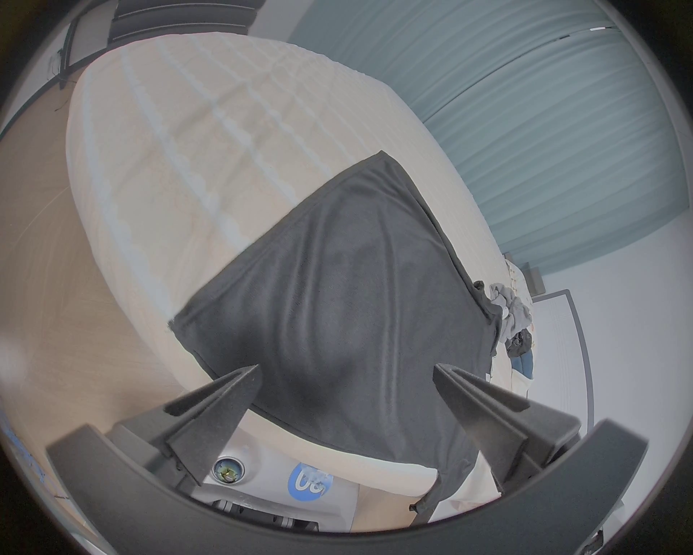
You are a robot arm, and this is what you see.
closer one? the surface at (x=190, y=331) / the surface at (x=326, y=404)
The surface at (x=190, y=331)
What's the range from the camera to the surface at (x=513, y=215)?
115.0 cm
Given 20 cm, is the surface at (x=386, y=247) nearer the camera than that? Return a boolean.
False
Depth of the surface at (x=348, y=169) from the viewer?
24.6 cm
Who's closer to the camera, the surface at (x=204, y=378) or the surface at (x=201, y=214)?
The surface at (x=204, y=378)
What is the direct line distance between the surface at (x=348, y=169) and the surface at (x=326, y=404)?
28.3 cm
